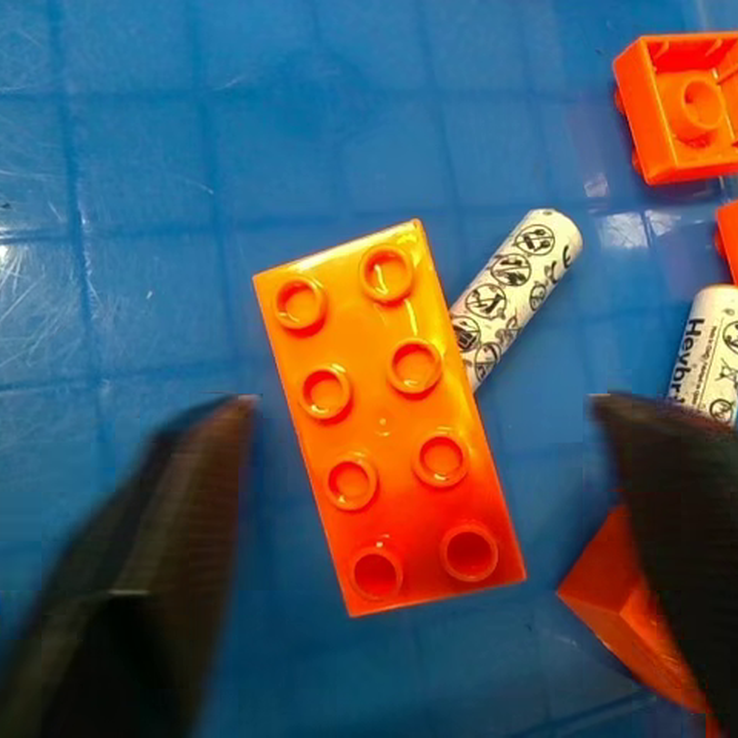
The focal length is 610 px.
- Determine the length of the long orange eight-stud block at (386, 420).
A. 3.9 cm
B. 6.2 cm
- B
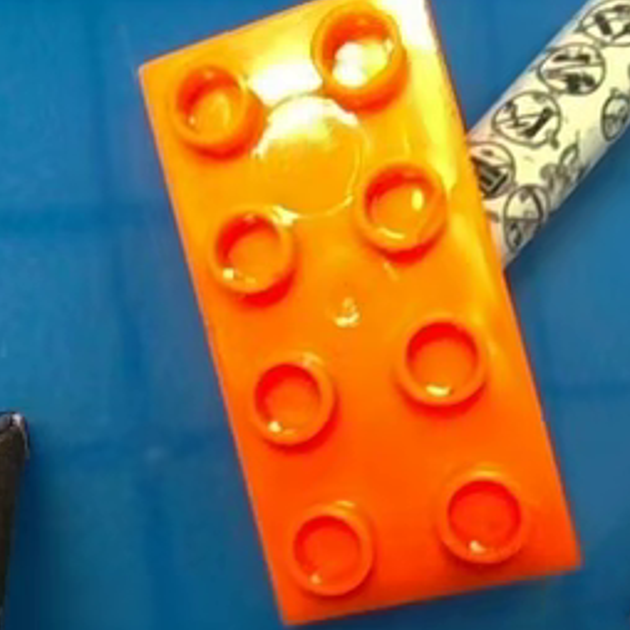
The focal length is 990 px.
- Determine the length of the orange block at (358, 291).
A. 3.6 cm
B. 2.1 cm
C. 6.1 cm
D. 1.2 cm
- C
